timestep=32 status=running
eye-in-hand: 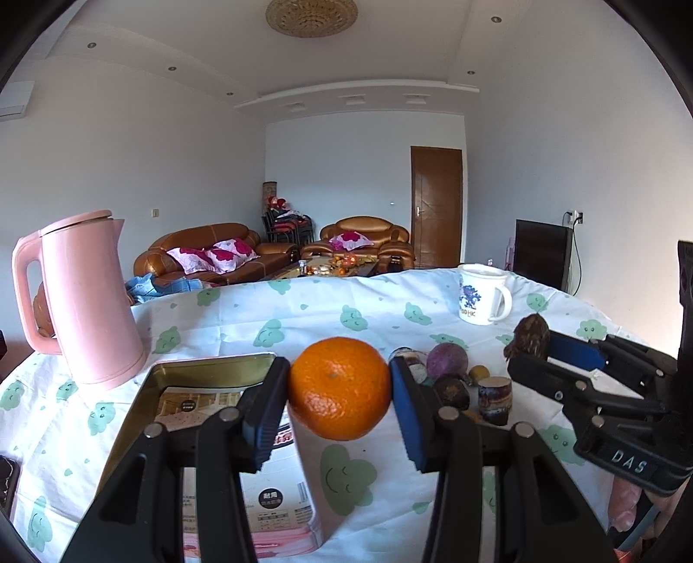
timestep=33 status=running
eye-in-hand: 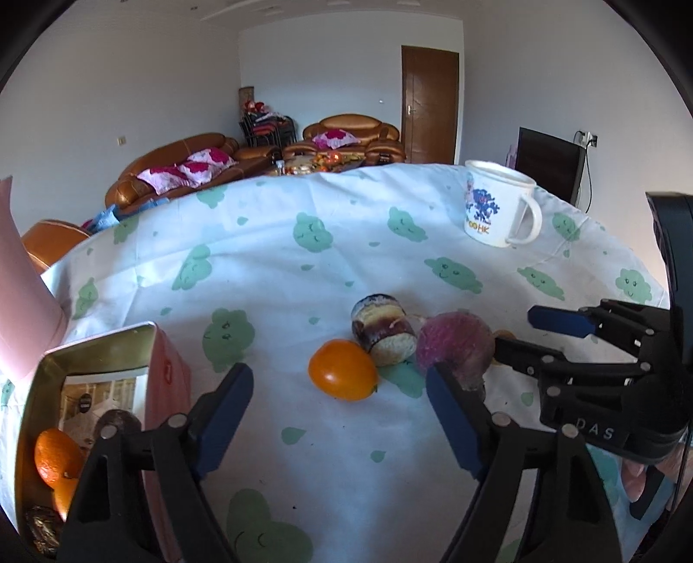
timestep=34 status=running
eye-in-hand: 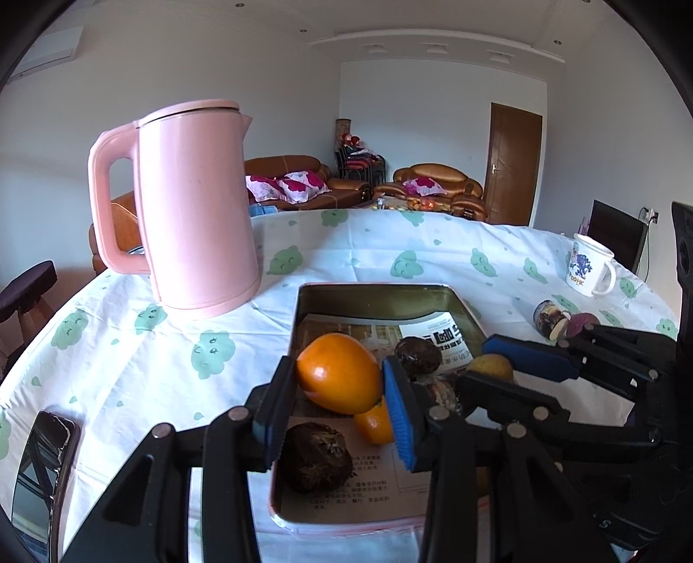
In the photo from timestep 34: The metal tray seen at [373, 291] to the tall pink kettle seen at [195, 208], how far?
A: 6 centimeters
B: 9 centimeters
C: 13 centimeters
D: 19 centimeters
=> D
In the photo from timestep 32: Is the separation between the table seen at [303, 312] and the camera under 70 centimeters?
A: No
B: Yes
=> B
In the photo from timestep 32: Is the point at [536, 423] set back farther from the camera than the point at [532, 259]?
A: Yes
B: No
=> B
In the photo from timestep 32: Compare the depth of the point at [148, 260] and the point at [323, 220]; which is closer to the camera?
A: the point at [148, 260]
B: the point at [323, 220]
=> A
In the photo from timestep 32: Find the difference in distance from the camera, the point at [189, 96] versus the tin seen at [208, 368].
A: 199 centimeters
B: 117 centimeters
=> A
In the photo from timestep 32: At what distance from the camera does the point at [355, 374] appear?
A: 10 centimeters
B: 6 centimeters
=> A
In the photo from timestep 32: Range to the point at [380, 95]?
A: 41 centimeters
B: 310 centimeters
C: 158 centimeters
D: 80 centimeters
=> B
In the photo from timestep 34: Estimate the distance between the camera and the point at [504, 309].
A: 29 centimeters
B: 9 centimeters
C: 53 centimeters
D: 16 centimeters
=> A
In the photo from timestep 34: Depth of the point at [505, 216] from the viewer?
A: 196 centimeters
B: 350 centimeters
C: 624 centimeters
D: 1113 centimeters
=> B
